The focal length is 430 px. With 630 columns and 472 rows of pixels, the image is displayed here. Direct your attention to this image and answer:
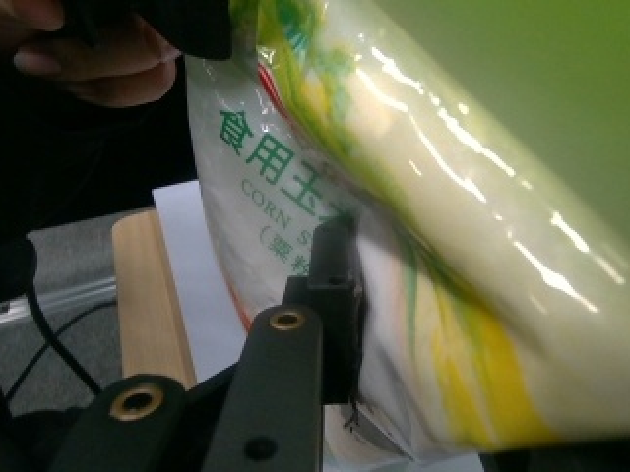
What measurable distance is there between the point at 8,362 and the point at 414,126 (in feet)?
4.84

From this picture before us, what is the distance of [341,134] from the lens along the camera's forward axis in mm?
70

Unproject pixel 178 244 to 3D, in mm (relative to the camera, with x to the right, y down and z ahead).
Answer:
(-153, 10, 486)

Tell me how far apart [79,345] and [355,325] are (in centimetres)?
135.0

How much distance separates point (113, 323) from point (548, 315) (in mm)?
1399

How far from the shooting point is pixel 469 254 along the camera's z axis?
59 millimetres

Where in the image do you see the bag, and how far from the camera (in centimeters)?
[469,244], 5.9 centimeters

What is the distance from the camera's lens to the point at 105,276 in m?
1.44

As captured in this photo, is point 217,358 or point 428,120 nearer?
point 428,120

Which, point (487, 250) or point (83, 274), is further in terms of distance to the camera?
point (83, 274)

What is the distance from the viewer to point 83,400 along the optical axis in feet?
3.64

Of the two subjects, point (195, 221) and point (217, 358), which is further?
point (195, 221)

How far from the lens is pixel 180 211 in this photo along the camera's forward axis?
0.54m

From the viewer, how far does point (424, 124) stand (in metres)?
0.06

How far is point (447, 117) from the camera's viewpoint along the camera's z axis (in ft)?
0.21

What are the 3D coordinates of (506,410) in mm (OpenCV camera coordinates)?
(28, 25, 60)

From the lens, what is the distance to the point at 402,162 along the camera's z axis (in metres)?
0.06
